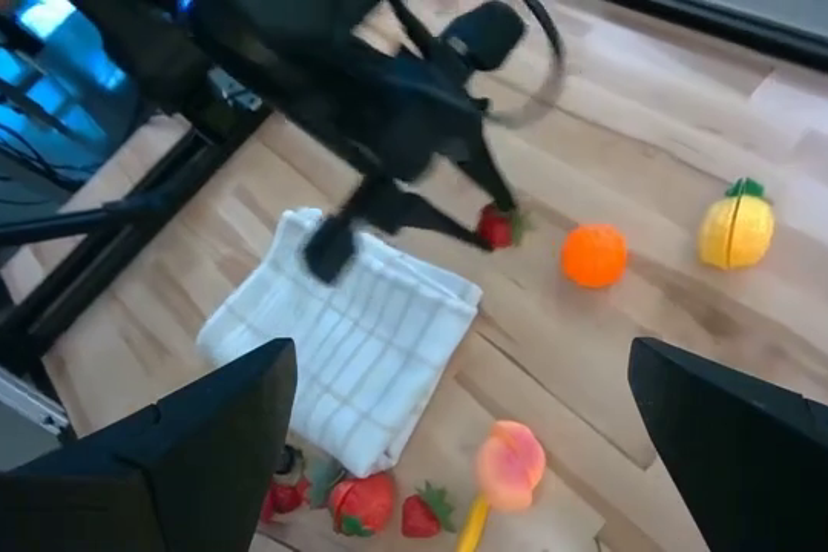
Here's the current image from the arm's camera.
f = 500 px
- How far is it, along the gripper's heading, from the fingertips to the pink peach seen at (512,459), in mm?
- 186 millimetres
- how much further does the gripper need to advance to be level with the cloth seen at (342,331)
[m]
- 0.307 metres
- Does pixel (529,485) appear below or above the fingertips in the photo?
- below
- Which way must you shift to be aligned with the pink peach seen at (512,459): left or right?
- right
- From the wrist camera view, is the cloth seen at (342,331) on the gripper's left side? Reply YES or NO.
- YES
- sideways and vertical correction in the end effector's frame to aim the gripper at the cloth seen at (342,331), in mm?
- left 90 millimetres; down 152 millimetres
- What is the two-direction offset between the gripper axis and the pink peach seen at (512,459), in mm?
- right 47 millimetres; down 189 millimetres
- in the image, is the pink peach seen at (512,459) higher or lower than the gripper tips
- lower
